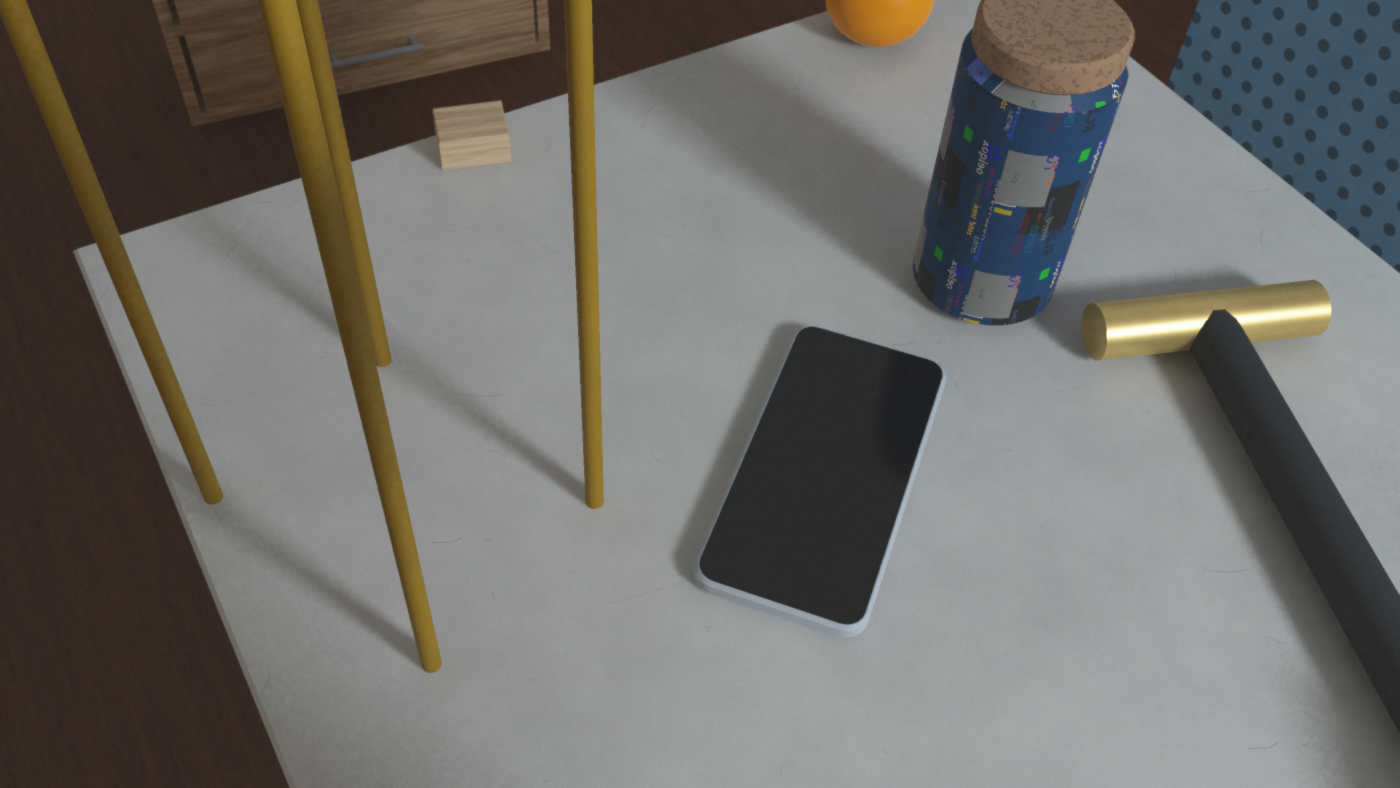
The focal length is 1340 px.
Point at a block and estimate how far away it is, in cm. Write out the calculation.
Location: (472, 135)
Edges: (437, 139), (507, 130)
Apparent span = sqrt((507 - 437)^2 + (139 - 130)^2) = 71 px
Actual span: about 3.6 cm
Distance = focal length * actual span / apparent span = 1340 * 3.6 / 71 = 67.9 cm
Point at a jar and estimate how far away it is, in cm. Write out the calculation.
Location: (1019, 153)
Edges: (941, 138), (1094, 173)
Apparent span = sqrt((1094 - 941)^2 + (173 - 138)^2) = 157 px
Actual span: about 6.6 cm
Distance = focal length * actual span / apparent span = 1340 * 6.6 / 157 = 56.3 cm
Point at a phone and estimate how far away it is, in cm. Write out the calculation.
Location: (822, 482)
Edges: (743, 451), (905, 505)
Apparent span = sqrt((905 - 743)^2 + (505 - 451)^2) = 171 px
Actual span: about 7.2 cm
Distance = focal length * actual span / apparent span = 1340 * 7.2 / 171 = 56.4 cm
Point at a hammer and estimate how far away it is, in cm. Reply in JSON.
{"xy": [1271, 439], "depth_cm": 56.5}
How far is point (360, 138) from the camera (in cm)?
195.6
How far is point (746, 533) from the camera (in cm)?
54.2
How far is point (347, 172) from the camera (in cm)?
51.5
